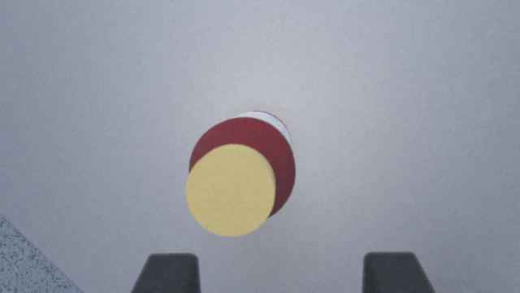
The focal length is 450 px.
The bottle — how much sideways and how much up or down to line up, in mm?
left by 13, then up by 3
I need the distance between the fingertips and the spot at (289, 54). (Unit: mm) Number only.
204
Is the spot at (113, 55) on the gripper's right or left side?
left
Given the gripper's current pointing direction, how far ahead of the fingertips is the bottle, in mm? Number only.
56
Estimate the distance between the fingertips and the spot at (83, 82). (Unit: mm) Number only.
237
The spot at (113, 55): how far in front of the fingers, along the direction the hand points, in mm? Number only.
204
